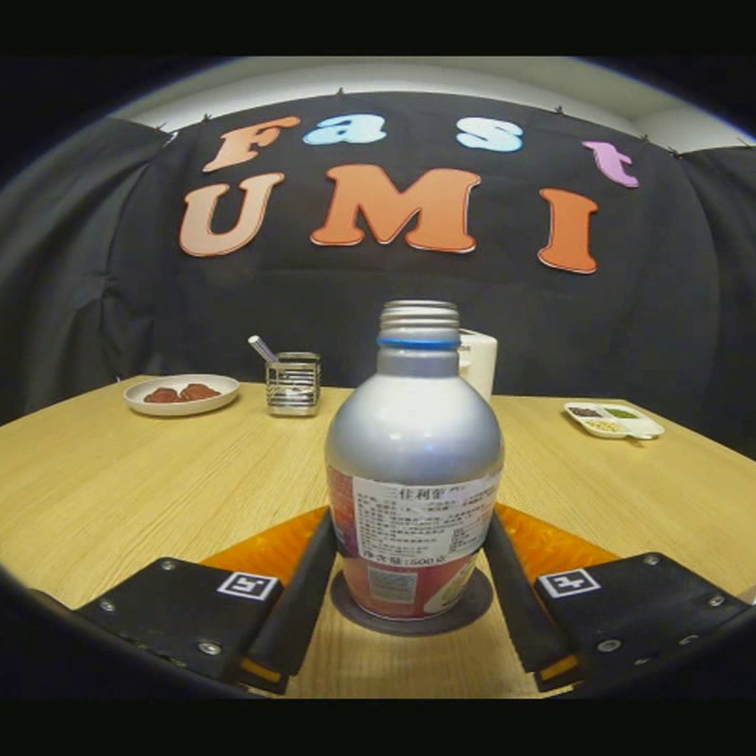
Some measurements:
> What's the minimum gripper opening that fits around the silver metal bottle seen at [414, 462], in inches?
It measures about 2.3 in.
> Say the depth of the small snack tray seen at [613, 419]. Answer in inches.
Roughly 20.8 in.
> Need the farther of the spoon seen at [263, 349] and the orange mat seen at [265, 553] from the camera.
I'd go with the spoon.
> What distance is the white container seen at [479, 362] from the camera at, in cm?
Approximately 48.2 cm.
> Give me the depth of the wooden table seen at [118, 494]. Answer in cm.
Close to 22.3 cm.
